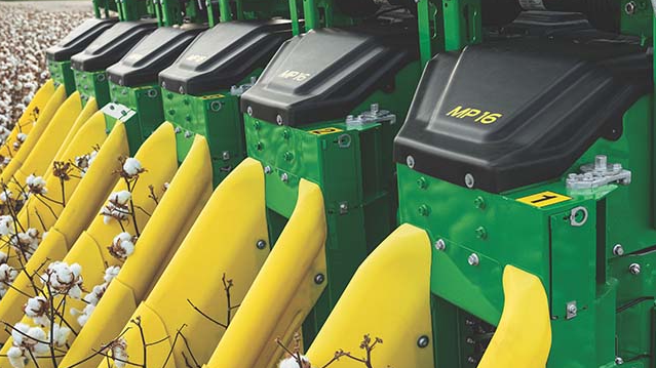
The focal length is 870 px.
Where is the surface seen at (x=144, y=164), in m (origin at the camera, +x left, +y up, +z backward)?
(1.11, 0.12, -5.37)

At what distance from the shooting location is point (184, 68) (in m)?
5.12

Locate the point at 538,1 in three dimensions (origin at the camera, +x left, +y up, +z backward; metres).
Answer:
(-0.82, 0.71, -3.37)

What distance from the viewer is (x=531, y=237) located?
2.38 m

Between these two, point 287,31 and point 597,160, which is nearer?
point 597,160

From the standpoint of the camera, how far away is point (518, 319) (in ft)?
7.75

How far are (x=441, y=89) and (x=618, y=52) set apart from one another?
597 millimetres

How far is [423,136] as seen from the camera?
282cm

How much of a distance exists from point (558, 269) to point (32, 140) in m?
6.90

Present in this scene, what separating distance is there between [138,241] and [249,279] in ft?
2.70

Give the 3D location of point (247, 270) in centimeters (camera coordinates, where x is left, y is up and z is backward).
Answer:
(38, -42, -423)

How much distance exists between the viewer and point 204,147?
483 cm

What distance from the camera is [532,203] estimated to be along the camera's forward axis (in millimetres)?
2363

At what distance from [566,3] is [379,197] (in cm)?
113

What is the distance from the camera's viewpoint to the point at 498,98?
272 cm

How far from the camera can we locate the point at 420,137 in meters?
2.83

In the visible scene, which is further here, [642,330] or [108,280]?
[108,280]

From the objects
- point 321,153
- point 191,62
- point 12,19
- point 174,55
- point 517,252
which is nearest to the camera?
point 517,252

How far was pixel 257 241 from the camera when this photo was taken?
4.21 m

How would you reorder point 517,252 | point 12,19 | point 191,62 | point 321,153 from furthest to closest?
1. point 12,19
2. point 191,62
3. point 321,153
4. point 517,252

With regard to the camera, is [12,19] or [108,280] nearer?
[108,280]

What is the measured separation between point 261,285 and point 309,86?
87cm

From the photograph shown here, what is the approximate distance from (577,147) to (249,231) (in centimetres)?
204
